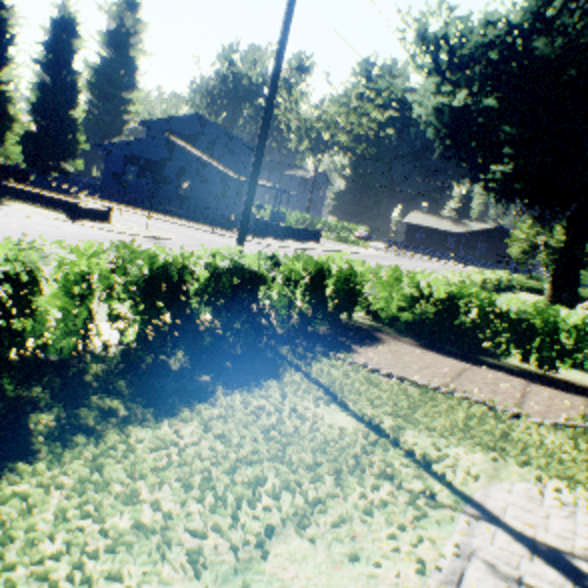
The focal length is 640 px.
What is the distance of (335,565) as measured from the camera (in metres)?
5.65

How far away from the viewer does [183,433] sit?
773 cm

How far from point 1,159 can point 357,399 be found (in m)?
31.8

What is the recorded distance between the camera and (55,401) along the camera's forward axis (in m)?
7.65

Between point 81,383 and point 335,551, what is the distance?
4397 millimetres

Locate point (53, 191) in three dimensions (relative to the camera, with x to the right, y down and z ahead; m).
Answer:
(-19.65, -8.34, 50.41)

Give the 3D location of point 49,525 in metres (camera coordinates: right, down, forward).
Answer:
(-2.02, 1.88, 5.16)

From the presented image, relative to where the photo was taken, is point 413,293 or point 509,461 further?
point 413,293

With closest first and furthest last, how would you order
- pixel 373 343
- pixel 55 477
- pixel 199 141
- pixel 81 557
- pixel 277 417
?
pixel 81 557, pixel 55 477, pixel 277 417, pixel 373 343, pixel 199 141

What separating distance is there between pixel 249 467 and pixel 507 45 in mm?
26590

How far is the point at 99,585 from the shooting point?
4.59 m

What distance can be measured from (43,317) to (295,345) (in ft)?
22.7

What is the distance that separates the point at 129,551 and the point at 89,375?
14.4ft

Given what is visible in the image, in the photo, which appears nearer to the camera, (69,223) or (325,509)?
(325,509)

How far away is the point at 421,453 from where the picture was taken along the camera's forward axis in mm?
8941

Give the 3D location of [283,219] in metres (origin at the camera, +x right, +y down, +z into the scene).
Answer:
(-1.54, -8.60, 72.98)

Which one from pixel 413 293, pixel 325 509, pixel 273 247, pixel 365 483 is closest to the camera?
pixel 325 509

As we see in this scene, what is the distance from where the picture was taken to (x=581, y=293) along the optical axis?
54.9 meters

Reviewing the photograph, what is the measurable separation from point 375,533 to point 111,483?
261 cm

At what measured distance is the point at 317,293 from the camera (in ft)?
50.8

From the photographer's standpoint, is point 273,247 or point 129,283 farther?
point 273,247

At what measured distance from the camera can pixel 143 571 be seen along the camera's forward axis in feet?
15.9

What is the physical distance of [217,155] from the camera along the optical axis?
2553 inches
